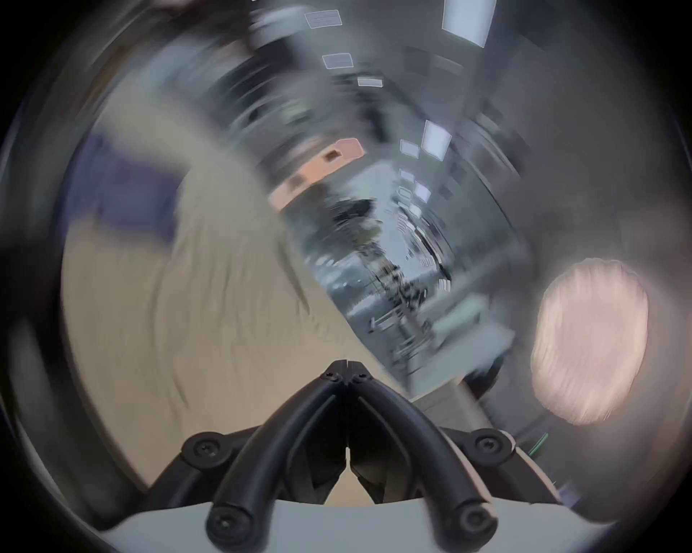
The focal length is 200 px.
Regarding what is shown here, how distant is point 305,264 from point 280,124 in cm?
221.6

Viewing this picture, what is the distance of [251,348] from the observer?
0.463 m

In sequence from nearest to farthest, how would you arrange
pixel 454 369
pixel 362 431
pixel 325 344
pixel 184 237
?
pixel 362 431, pixel 184 237, pixel 325 344, pixel 454 369

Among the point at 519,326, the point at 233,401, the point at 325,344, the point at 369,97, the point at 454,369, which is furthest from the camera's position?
the point at 369,97

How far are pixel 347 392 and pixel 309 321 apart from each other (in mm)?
717

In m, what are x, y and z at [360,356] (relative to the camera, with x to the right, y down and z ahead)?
(0.068, 0.376, 0.915)

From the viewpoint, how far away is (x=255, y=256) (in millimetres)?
746

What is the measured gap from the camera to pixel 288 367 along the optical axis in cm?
52.1

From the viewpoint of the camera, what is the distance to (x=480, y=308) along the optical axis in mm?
3571

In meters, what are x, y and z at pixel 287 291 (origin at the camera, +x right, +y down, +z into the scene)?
(-0.232, 0.058, 0.785)

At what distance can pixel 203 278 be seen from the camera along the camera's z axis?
0.459 m

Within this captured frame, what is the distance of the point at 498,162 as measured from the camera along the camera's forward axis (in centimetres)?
236.3

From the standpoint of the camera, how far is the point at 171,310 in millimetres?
326

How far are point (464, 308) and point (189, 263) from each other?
4.313 m

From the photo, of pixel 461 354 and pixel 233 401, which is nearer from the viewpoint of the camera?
pixel 233 401

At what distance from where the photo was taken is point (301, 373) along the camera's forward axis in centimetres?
54.6

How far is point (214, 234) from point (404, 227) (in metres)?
6.443

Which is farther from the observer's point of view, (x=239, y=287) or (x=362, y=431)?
(x=239, y=287)

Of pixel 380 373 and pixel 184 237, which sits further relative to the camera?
pixel 380 373

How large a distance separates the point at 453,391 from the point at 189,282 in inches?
50.14

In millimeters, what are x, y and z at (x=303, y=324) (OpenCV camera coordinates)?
(-156, 177, 731)

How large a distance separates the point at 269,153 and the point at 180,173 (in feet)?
7.675

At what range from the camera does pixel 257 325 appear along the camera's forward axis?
0.536 meters
